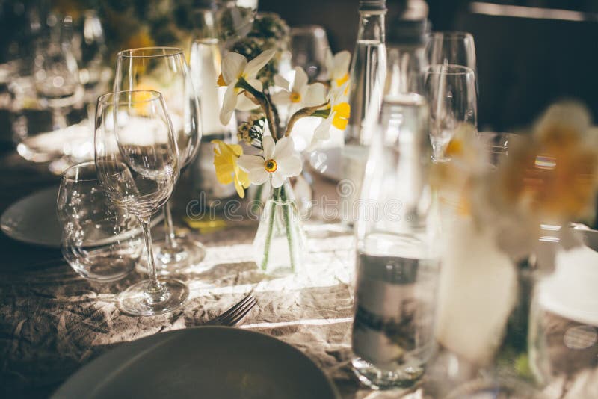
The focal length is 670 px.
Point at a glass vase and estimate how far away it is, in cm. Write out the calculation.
Pixel: (279, 234)
Edges: (278, 275), (286, 179)
Span in the image = √((286 - 278)² + (275 - 179)²) = 96 px
Physical span ≈ 8.9 cm
Distance from the camera = focal length × physical span / span in the image = 670 × 8.9 / 96 = 62.1 cm
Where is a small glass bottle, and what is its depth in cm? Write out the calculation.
Pixel: (397, 229)
Edges: (391, 387), (406, 22)
Span in the image = √((406 - 391)² + (387 - 22)²) = 365 px
Physical span ≈ 26.8 cm
Distance from the camera = focal length × physical span / span in the image = 670 × 26.8 / 365 = 49.2 cm
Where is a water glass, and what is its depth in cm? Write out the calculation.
Pixel: (96, 227)
Edges: (70, 167), (118, 278)
Span in the image = √((118 - 70)² + (278 - 167)²) = 121 px
Physical span ≈ 11.3 cm
Distance from the camera = focal length × physical span / span in the image = 670 × 11.3 / 121 = 62.6 cm
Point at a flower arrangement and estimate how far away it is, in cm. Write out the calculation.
Pixel: (276, 136)
Edges: (261, 266), (274, 51)
Span in the image = √((274 - 261)² + (266 - 51)²) = 215 px
Physical span ≈ 18.8 cm
Distance from the camera = focal length × physical span / span in the image = 670 × 18.8 / 215 = 58.6 cm
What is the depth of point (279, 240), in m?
0.626
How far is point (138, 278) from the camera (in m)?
0.636
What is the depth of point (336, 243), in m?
0.686
